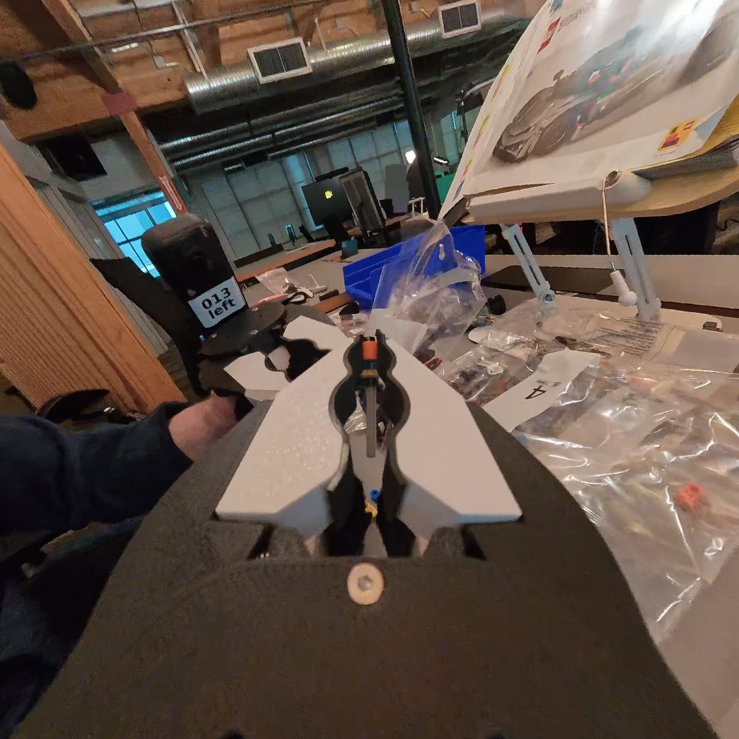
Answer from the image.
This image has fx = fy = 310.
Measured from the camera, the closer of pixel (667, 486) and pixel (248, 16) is pixel (667, 486).
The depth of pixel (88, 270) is 0.66 m.
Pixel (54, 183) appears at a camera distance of 3.99 m.
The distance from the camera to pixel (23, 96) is 3.35 m.
